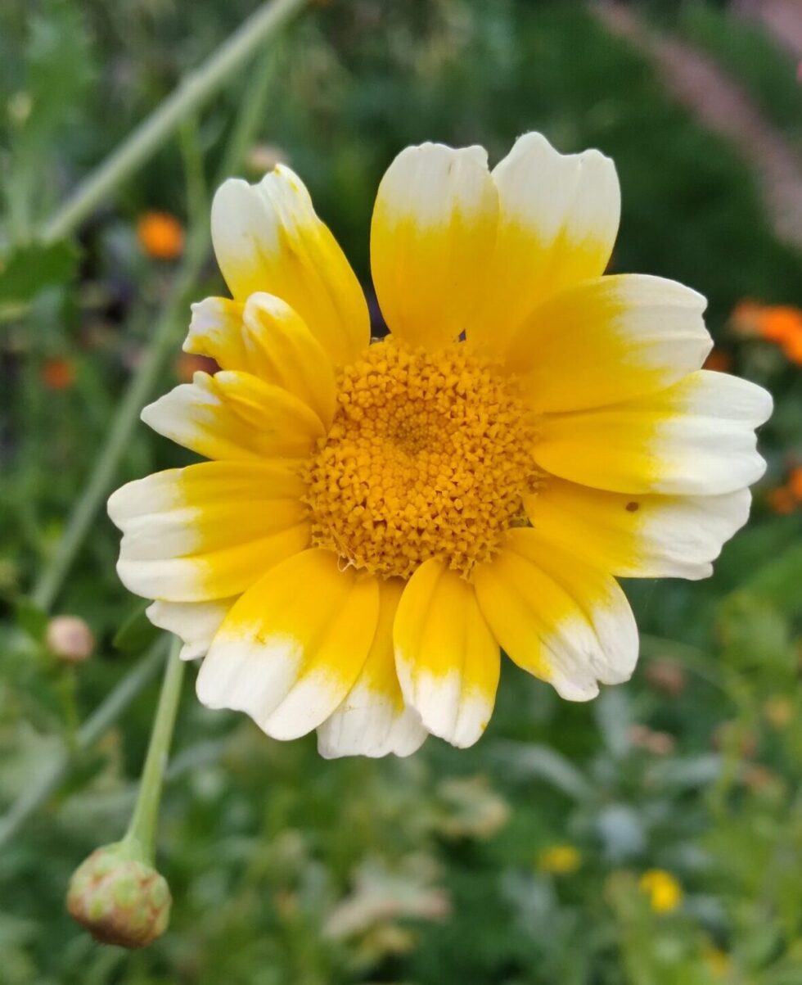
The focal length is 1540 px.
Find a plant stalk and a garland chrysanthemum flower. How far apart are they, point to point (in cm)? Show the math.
Plant stalk: pixel (156, 761), depth ≈ 12.5 cm
Garland chrysanthemum flower: pixel (434, 454), depth ≈ 12.9 cm
Difference across the image ≈ 3.4 cm
Depth difference = 12.9 - 12.5 = 0.4 cm
Distance = √(difference across the image² + depth difference²) = √(3.4² + 0.4²) = 3.4 cm
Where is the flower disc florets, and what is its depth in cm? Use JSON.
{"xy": [421, 460], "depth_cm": 12.9}
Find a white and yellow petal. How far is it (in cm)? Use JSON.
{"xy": [664, 438], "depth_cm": 12.0}
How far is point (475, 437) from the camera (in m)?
0.129
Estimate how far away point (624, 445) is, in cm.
12.3
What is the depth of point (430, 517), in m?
0.128
